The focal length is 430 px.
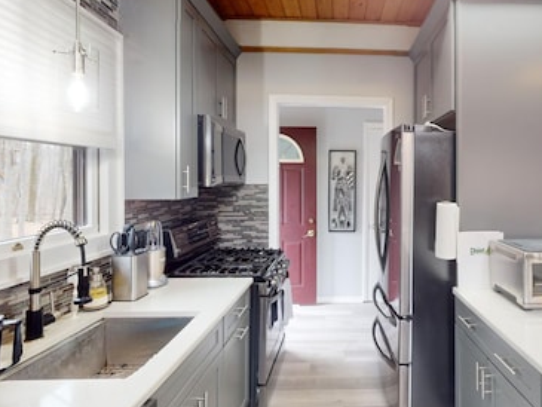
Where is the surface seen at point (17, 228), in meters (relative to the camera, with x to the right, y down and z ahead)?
(-0.95, 0.10, 1.83)

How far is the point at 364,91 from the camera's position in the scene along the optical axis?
3.55 meters

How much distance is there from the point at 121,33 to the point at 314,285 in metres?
3.49

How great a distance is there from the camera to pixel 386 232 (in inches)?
103

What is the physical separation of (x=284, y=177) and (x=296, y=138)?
49cm

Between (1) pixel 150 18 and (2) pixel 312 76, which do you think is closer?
(1) pixel 150 18

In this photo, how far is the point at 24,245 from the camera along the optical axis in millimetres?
1782

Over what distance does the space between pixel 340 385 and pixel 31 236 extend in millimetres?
2087

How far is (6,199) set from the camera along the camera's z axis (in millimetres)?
1799

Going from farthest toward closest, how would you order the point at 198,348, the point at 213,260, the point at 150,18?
1. the point at 213,260
2. the point at 150,18
3. the point at 198,348

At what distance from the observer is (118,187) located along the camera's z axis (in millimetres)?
2423

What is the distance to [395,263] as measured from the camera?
2411 millimetres

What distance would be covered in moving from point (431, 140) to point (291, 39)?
1694 mm

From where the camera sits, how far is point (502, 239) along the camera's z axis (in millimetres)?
2095

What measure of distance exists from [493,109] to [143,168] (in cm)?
195

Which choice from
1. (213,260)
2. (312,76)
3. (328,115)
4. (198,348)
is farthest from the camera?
(328,115)

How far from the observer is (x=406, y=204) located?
7.53ft

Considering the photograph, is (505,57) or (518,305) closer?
(518,305)

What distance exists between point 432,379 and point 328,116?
362cm

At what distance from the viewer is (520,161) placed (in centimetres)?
215

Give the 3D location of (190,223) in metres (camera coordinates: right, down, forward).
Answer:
(-0.55, 0.15, 3.25)

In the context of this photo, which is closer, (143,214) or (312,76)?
(143,214)

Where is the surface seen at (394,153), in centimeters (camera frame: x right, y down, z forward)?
(74, -30, 247)
